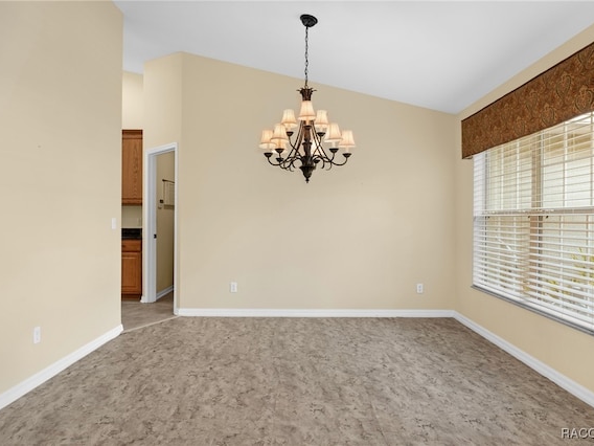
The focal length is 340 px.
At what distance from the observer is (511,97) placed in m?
3.06

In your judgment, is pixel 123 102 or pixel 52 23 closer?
pixel 52 23

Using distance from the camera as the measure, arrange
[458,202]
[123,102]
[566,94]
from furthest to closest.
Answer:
[123,102]
[458,202]
[566,94]

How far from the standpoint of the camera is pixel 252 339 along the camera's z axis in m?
3.57

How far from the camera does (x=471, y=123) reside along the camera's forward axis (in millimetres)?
3846

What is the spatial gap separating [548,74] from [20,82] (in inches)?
152

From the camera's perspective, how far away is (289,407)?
2285 mm

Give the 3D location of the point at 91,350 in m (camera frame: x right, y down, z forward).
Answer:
(-1.91, 1.18, 3.25)

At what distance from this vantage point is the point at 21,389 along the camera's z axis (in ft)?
8.07

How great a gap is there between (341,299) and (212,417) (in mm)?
2500

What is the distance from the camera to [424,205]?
14.4 feet

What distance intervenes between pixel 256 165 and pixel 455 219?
2642mm

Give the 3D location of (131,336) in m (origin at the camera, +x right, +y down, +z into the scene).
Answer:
(-1.74, 1.19, 3.67)

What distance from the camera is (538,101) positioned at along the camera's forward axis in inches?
106

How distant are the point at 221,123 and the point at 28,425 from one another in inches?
137

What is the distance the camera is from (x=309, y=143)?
302 cm

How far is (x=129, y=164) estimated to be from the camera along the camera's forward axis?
529cm

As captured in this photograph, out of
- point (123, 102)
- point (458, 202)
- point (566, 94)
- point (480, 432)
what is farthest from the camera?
point (123, 102)

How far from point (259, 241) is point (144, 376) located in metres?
2.07

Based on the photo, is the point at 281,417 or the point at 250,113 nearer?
the point at 281,417

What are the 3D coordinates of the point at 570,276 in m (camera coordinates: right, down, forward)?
(2.03, 0.40, 2.51)

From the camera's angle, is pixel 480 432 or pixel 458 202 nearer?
pixel 480 432

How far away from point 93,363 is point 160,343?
1.99 ft
